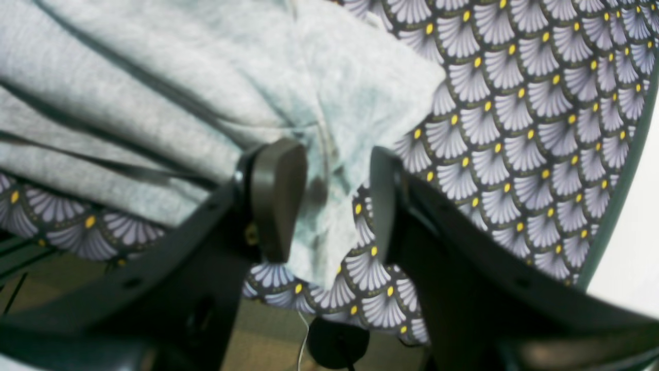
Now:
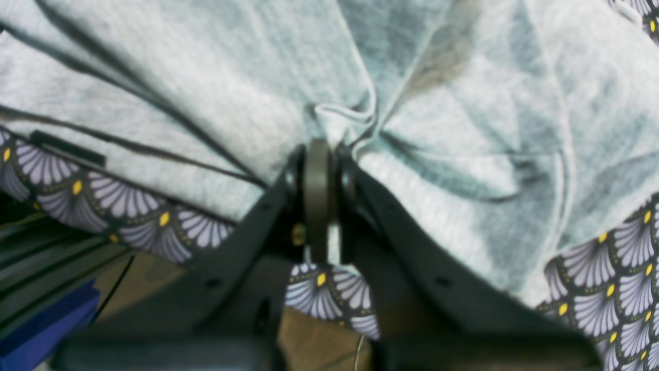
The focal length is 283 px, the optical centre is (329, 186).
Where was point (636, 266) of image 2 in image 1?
hidden
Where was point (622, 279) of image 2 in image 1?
hidden
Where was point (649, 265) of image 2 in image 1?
hidden
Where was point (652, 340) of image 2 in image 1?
hidden
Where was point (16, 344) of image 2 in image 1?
out of view
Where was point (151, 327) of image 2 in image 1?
on the gripper
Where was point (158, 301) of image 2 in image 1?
on the gripper
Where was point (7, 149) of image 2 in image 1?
out of view
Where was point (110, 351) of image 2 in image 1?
on the gripper
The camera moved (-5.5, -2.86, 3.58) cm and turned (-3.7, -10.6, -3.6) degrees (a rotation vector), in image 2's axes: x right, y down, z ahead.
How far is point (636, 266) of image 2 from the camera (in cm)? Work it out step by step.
Same point in image 1: hidden, so can't triangulate
Depth ≈ 13.8 cm
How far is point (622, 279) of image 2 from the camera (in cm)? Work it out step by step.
Same point in image 1: hidden, so can't triangulate
Depth ≈ 13.9 cm
